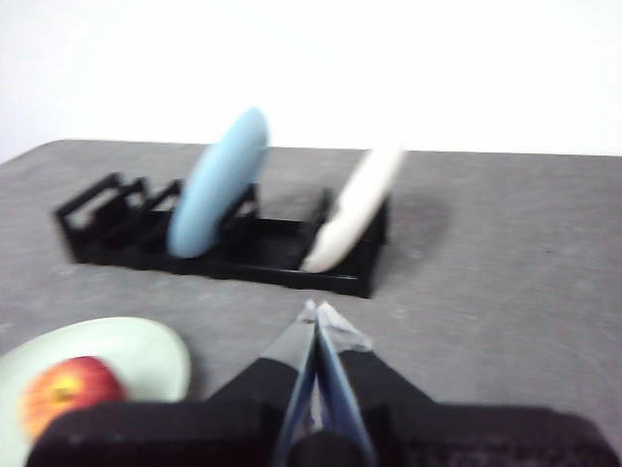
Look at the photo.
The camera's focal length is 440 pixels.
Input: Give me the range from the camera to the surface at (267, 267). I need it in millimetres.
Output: Maybe 507 mm.
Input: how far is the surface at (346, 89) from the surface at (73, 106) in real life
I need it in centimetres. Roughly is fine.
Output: About 60 cm, straight-line.
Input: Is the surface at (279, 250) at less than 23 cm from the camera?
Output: no
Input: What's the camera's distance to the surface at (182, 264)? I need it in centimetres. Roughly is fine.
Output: The depth is 54 cm.
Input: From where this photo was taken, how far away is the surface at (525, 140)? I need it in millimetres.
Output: Looks like 733 mm.
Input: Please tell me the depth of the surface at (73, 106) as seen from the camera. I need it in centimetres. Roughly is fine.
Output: Looks like 96 cm.
